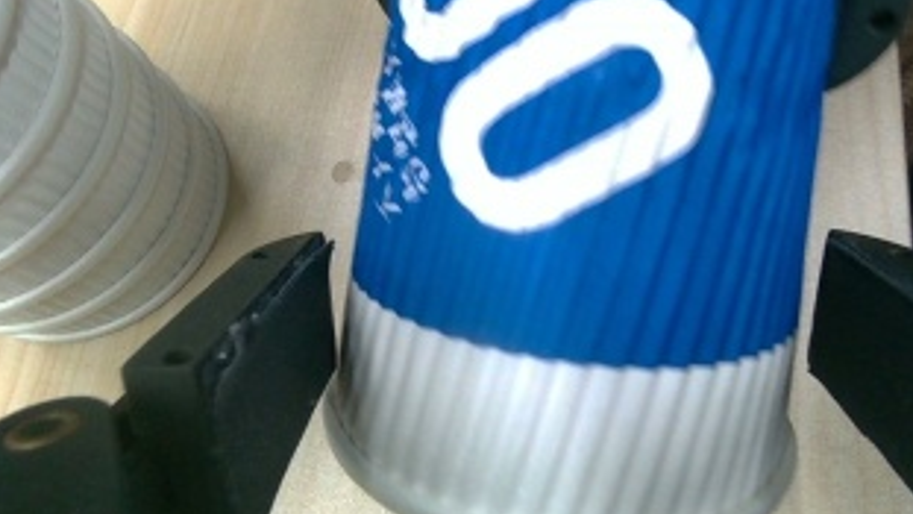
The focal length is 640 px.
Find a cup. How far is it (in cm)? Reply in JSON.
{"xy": [556, 409], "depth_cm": 6.7}
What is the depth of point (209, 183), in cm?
16.8
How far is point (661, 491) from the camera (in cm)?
7.6
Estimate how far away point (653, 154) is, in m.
0.063
